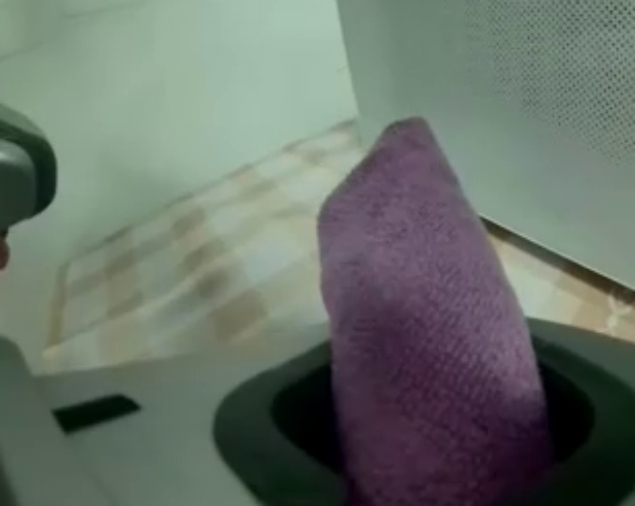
Input: Of the cloth at x=418, y=300 and the spot at x=406, y=27, which one is farther from the camera?
Output: the spot at x=406, y=27
Input: Measure the spot at x=598, y=343 to the cloth at x=418, y=300, straight line. (in cm)
Output: about 4.8 centimeters
Input: Could you estimate how much farther the spot at x=236, y=60 is from the camera than the spot at x=456, y=48? (in cm)
Output: about 28.6 centimeters
Input: What's the distance from my viewpoint to the spot at x=406, y=23? (in cm)
Output: about 13.5 centimeters
Input: Please report the distance between the lens and the spot at x=598, y=343. (in cm)
Output: about 5.9 centimeters
Input: Tell me the distance between the camera and the spot at x=516, y=238. (in cm)
Output: about 16.5 centimeters
